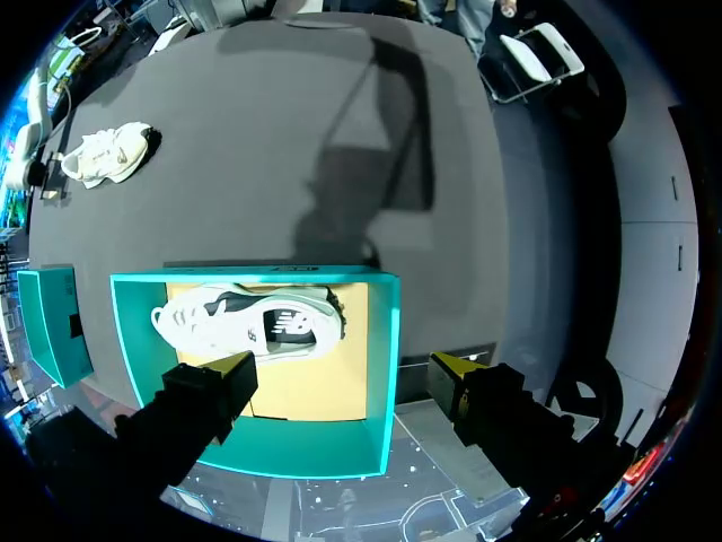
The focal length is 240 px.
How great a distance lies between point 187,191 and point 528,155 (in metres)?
1.865

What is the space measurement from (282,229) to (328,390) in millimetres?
277

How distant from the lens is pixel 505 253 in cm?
39.8

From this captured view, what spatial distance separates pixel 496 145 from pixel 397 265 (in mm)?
341

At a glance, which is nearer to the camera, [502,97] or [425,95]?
[425,95]

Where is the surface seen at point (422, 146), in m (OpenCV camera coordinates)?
(0.124, -0.214, 0.366)

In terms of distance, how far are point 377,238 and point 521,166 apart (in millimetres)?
1504

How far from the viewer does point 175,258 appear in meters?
0.336

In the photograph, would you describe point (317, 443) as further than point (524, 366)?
No

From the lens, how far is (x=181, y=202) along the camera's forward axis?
1.084 feet

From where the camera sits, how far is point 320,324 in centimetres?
27.0

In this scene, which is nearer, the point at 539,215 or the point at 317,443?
the point at 317,443

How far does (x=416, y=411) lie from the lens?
14.20 inches

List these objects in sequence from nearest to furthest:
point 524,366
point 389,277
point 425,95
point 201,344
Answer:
point 389,277, point 201,344, point 425,95, point 524,366

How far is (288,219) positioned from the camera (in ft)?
1.160

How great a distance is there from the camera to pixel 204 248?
342 mm

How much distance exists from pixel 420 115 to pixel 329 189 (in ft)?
0.734

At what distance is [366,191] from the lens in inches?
14.26

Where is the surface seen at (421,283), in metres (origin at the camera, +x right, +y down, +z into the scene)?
(0.115, 0.025, 0.383)

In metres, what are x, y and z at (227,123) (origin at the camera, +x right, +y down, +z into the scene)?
(-0.223, -0.260, 0.328)

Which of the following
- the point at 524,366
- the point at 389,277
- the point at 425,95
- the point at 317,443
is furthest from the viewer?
the point at 524,366

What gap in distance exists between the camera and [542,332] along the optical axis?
4.209 ft

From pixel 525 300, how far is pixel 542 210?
635 mm
